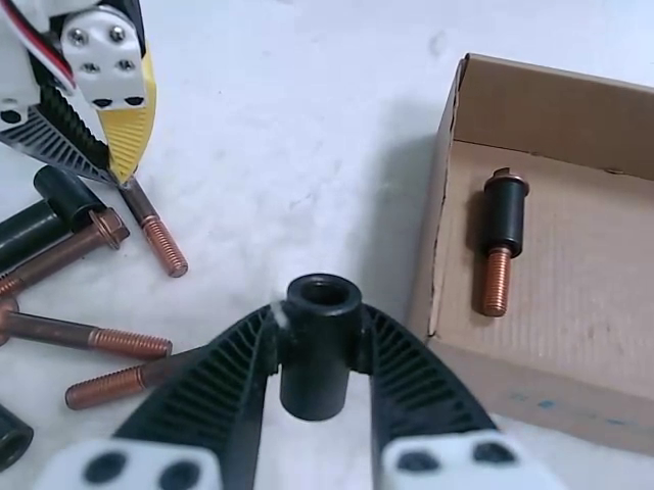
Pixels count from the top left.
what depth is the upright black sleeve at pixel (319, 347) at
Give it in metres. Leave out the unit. 0.118
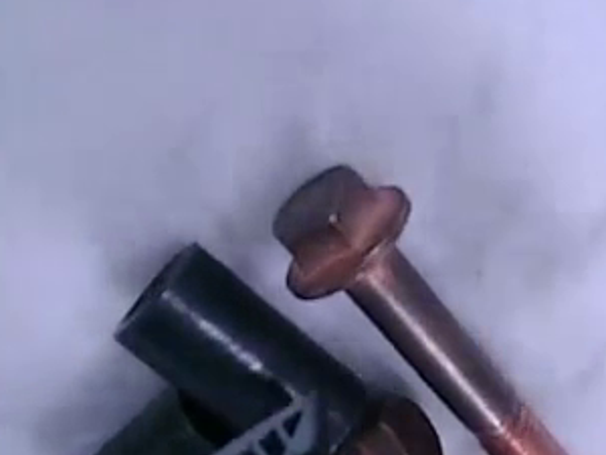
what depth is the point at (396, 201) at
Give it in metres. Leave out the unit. 0.129
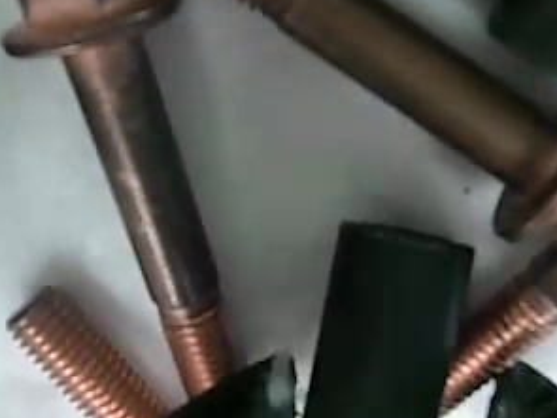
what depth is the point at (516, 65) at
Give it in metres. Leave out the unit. 0.109
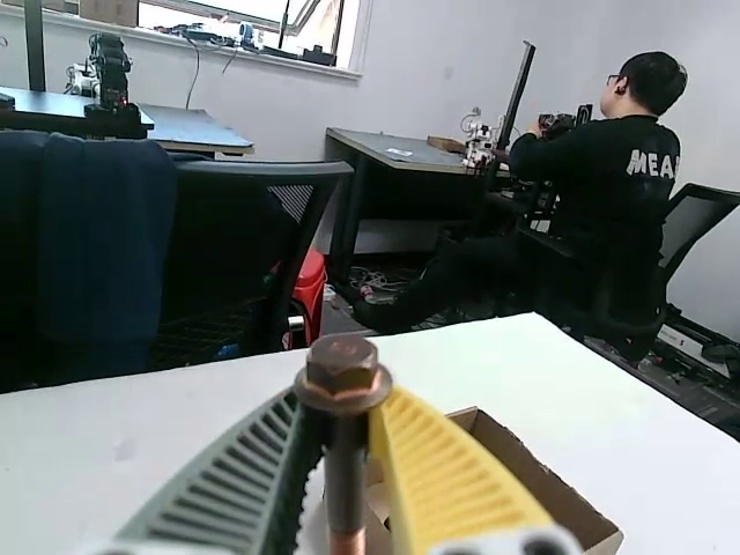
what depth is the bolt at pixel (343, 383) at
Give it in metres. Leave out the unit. 0.111
